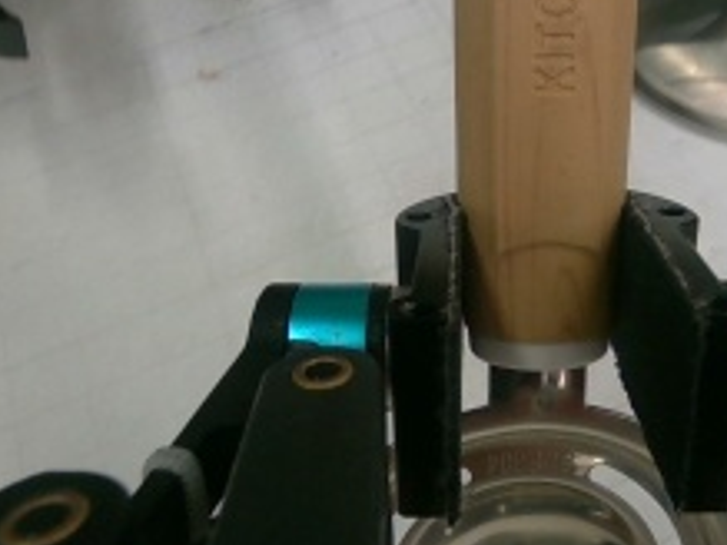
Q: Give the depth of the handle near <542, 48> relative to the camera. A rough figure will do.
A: 7 cm
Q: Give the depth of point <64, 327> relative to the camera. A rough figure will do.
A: 26 cm
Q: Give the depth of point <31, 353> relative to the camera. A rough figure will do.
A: 26 cm
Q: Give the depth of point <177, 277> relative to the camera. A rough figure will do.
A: 27 cm
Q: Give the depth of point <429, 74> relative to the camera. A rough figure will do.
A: 29 cm
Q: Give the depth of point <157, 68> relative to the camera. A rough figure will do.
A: 32 cm
